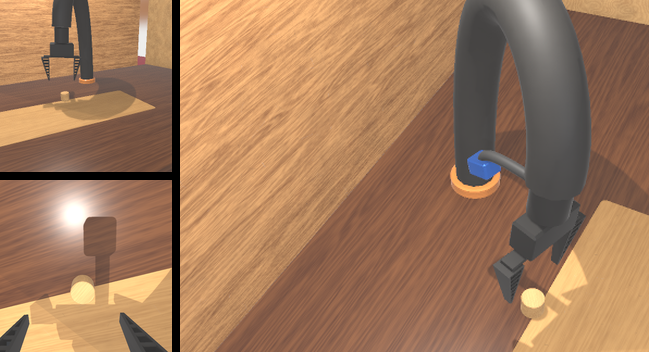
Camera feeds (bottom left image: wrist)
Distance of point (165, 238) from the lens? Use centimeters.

22.5 cm

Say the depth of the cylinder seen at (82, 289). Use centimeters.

21.0 cm

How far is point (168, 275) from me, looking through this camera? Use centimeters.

23.9 cm

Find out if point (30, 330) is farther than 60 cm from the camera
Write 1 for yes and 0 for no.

0

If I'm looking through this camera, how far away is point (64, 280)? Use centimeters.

23.8 cm

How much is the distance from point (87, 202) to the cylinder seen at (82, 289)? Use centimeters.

11.7 cm

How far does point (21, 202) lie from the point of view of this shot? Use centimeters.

20.8 cm

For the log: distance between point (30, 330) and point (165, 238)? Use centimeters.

25.6 cm

